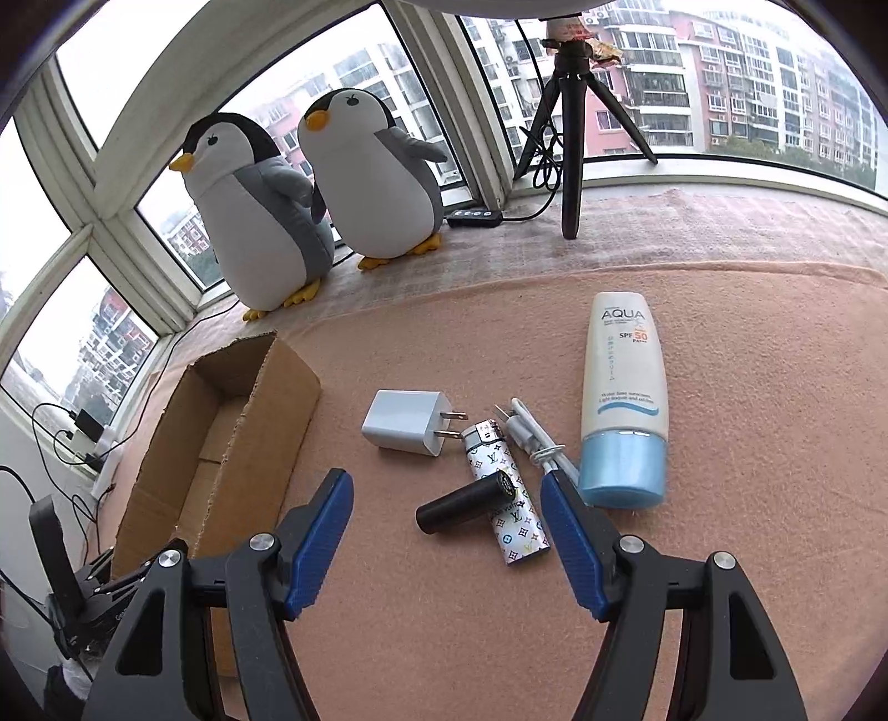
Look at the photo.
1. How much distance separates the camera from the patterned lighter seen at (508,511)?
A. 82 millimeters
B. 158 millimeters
B
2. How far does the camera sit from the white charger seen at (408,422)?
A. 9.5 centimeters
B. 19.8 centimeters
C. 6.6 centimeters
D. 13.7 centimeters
B
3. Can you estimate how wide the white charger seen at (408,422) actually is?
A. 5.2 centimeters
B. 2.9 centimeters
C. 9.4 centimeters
A
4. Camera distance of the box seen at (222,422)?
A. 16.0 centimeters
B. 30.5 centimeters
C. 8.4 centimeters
B
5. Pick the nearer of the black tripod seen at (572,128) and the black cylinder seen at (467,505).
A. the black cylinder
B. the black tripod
A
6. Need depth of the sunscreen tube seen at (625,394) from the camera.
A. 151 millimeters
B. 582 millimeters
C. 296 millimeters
A
